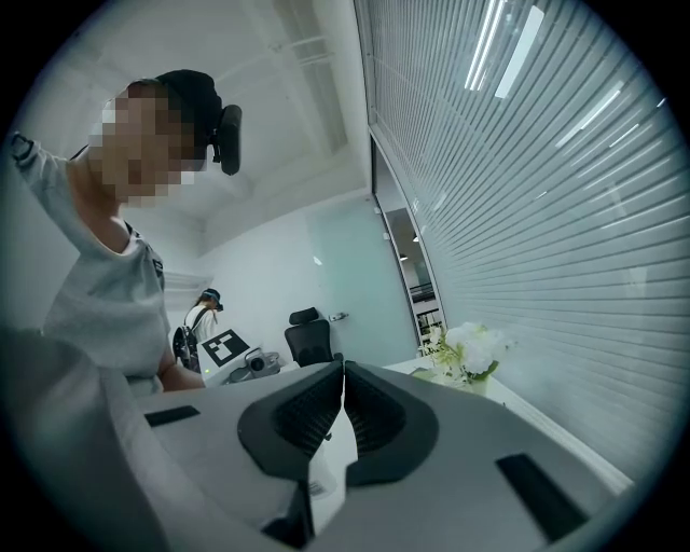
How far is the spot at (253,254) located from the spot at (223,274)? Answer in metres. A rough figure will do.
About 0.7 m.
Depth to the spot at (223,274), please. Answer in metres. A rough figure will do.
About 2.2 m.
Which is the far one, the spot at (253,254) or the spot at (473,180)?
The spot at (253,254).
